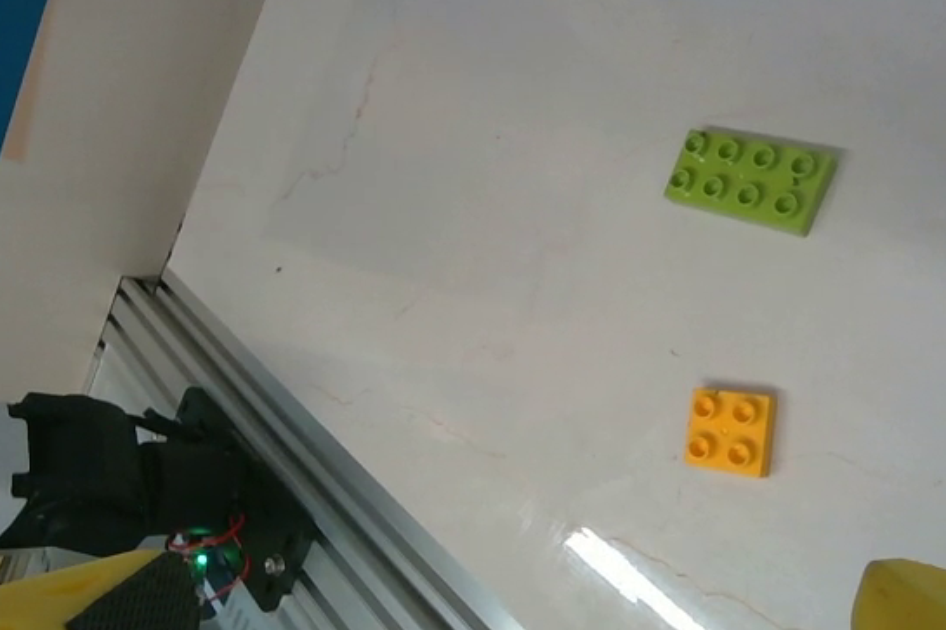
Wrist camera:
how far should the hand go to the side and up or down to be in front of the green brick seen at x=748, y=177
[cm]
9.4cm right and 0.7cm up.
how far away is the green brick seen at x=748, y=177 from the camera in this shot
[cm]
About 28.1cm.
